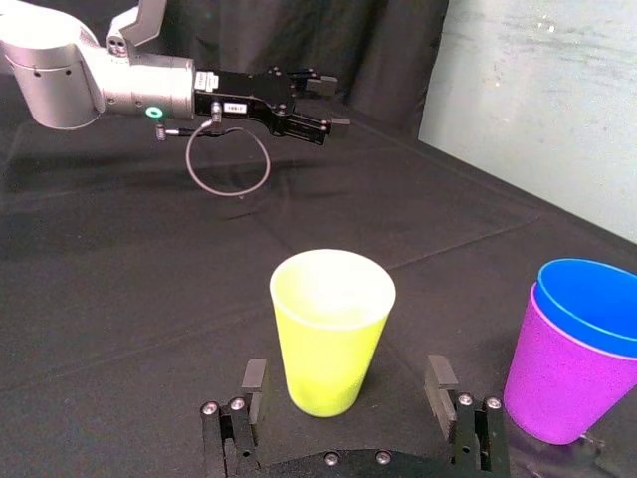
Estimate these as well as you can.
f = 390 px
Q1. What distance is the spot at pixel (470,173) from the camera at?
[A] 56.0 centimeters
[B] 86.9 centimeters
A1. A

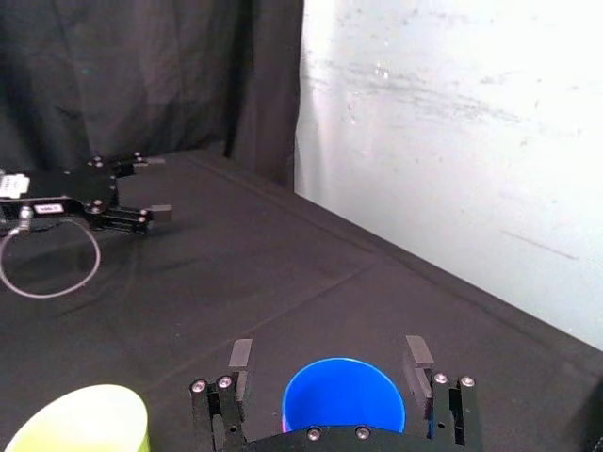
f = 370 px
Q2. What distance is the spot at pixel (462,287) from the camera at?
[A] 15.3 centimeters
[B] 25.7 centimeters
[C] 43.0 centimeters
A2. C

